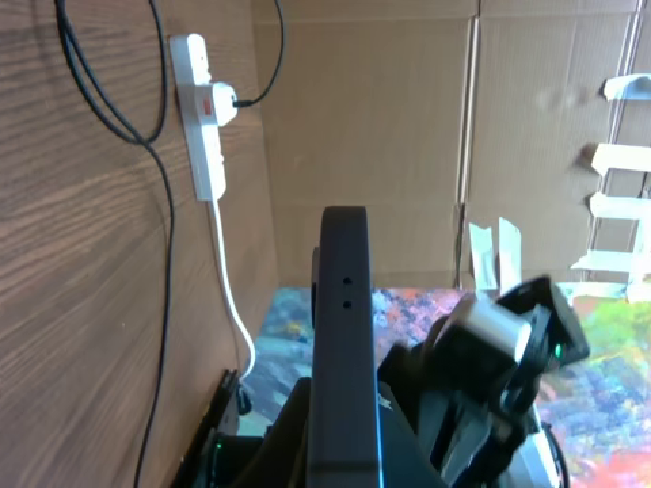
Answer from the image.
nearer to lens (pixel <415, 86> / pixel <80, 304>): pixel <80, 304>
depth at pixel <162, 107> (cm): 51
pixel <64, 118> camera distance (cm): 35
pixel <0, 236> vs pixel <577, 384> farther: pixel <577, 384>
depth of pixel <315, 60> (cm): 90
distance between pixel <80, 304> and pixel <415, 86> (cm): 75
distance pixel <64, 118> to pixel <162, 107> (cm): 17
